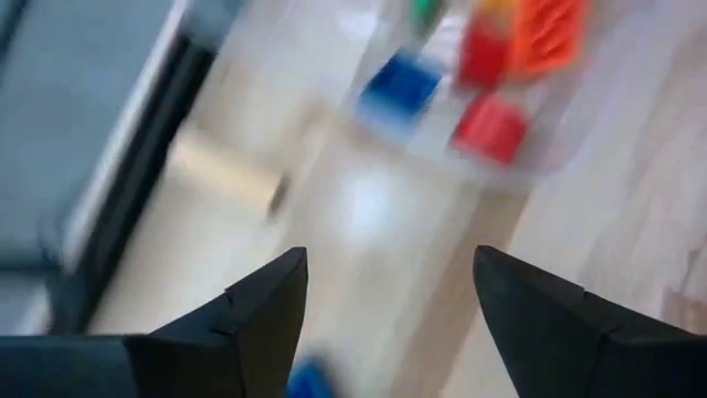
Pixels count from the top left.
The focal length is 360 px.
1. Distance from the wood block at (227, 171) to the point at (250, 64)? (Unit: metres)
Approx. 0.076 m.
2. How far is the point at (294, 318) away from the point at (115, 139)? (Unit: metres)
Approx. 0.217 m.
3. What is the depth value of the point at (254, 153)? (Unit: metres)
Approx. 0.241 m.
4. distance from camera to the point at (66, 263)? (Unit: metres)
Approx. 0.233 m.
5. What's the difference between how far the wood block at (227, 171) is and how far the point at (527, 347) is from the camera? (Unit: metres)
Approx. 0.156 m.
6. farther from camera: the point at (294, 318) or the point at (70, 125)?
The point at (70, 125).
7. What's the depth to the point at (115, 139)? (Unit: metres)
Approx. 0.236 m.
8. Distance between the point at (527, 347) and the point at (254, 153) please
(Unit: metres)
Approx. 0.204 m.
